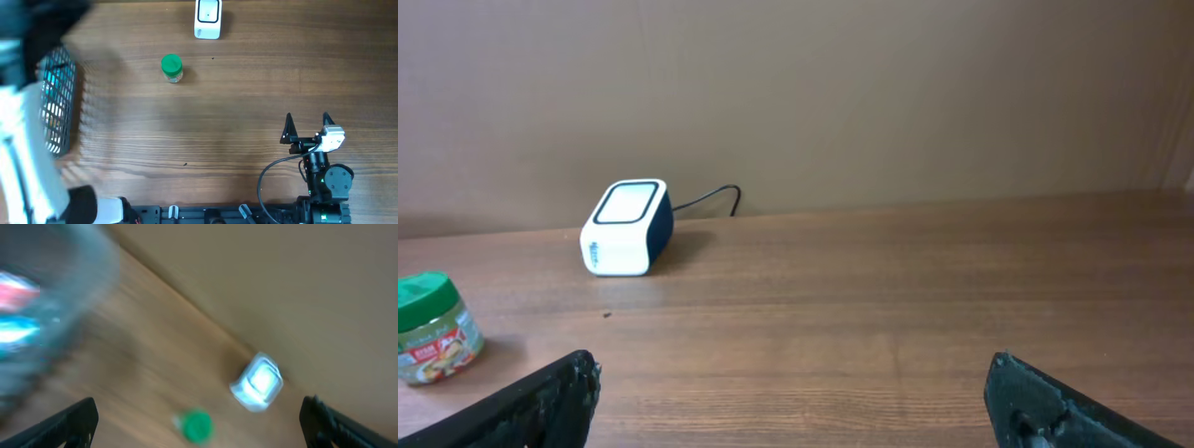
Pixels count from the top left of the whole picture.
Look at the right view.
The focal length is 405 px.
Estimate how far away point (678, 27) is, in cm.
54.0
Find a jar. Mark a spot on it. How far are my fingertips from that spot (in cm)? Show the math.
Where the fingertips would meet: at (791, 370), depth ~ 9.5 cm
Jar: at (434, 329), depth ~ 35.1 cm
Forward = object depth - fingertip depth = 35.1 - 9.5 = 25.6 cm
Right of the fingertips ~ -31.4 cm
Down from the fingertips ~ 5.9 cm
Straight-line distance = sqrt(forward**2 + right**2 + down**2) = sqrt(25.6**2 + (-31.4)**2 + 5.9**2) = 40.9 cm
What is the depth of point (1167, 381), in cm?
30.3
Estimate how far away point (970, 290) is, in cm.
42.2
